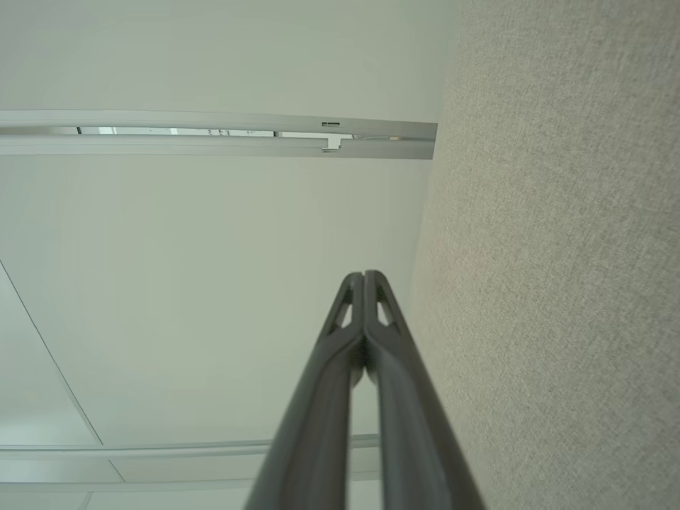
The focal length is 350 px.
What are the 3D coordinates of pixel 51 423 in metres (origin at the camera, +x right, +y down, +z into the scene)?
(-0.916, 0.534, 1.087)

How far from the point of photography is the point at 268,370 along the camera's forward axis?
0.99 meters

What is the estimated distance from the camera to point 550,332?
0.19 metres

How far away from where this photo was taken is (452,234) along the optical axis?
333 mm

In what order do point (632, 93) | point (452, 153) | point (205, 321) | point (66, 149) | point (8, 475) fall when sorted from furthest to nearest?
point (8, 475), point (205, 321), point (66, 149), point (452, 153), point (632, 93)

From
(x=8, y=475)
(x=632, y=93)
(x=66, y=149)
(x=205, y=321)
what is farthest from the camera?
(x=8, y=475)

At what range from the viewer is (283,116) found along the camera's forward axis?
0.66 m

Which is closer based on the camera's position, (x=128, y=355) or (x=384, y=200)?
(x=384, y=200)

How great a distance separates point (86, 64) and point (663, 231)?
82.3cm

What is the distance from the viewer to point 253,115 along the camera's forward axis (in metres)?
0.66

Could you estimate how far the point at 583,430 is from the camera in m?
0.17

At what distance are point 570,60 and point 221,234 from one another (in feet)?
2.37

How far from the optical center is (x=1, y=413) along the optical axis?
41.80 inches

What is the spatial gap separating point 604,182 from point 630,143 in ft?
0.06

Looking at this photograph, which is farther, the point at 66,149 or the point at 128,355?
the point at 128,355

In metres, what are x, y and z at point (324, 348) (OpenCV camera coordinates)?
(-0.003, 0.021, 0.077)

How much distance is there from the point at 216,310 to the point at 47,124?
51.4 cm

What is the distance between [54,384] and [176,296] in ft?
1.74

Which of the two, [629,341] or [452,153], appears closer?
[629,341]

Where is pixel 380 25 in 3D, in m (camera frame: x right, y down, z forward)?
(0.070, -0.403, 0.599)

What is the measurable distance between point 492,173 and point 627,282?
135 millimetres

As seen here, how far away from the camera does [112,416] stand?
3.532 ft

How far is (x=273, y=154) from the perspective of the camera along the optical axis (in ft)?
2.28
